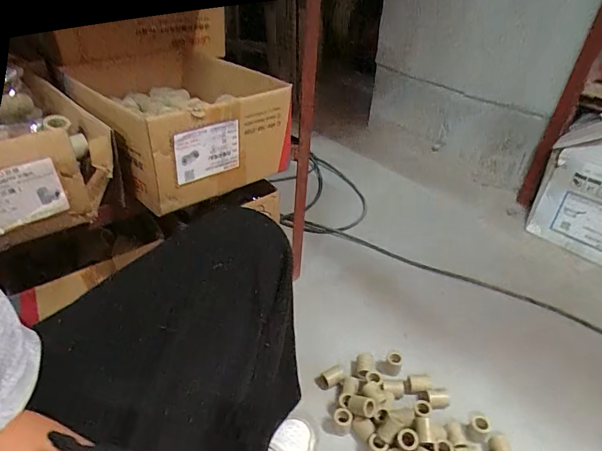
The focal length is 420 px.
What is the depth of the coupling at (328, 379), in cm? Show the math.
Edges: (316, 385), (344, 370)
Physical size ~ 5.4 cm
Apparent size = sqrt((344 - 316)**2 + (385 - 370)**2) = 32 px
Distance from the camera = focal length * physical size / apparent size = 420 * 5.4 / 32 = 70.9 cm
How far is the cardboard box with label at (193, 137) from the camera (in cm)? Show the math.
Edges: (63, 87), (292, 87)
Physical size ~ 31.9 cm
Apparent size = 292 - 63 = 229 px
Distance from the camera = focal length * physical size / apparent size = 420 * 31.9 / 229 = 58.5 cm
